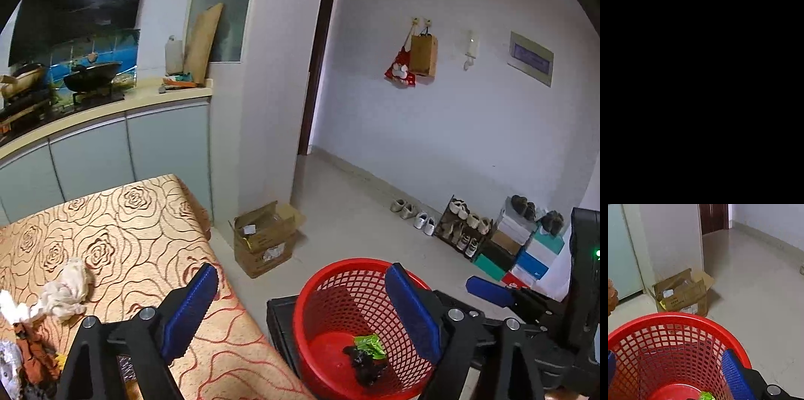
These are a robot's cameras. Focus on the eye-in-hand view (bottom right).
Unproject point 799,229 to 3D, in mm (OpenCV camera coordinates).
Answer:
(929, -676, 1566)

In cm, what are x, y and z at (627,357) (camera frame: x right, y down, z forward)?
(-11.7, 8.6, 26.2)

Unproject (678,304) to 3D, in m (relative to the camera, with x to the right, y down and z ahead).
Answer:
(-0.143, 0.011, 0.974)

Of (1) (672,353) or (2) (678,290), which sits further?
(2) (678,290)

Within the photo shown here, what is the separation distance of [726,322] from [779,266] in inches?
32.37

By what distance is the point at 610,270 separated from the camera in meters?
1.060

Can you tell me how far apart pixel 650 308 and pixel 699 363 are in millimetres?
994

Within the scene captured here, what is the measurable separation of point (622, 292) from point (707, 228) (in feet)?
4.411

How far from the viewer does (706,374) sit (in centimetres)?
30.9

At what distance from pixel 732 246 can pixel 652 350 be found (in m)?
1.758

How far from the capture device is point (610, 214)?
86.9 cm

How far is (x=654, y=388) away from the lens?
1.108 feet

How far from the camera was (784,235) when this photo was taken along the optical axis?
1.757 meters

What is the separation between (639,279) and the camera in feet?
4.063

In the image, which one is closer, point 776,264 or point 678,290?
point 678,290

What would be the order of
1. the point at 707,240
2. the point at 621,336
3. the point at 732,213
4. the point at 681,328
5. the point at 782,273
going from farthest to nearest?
the point at 732,213, the point at 707,240, the point at 782,273, the point at 681,328, the point at 621,336

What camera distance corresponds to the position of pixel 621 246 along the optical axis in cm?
102.0

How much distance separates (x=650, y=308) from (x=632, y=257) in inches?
14.24

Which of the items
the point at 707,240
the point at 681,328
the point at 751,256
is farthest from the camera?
the point at 707,240

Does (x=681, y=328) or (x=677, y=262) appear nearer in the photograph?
(x=681, y=328)

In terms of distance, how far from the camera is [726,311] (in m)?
1.202

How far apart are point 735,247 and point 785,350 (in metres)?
1.200

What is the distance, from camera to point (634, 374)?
28.3 centimetres
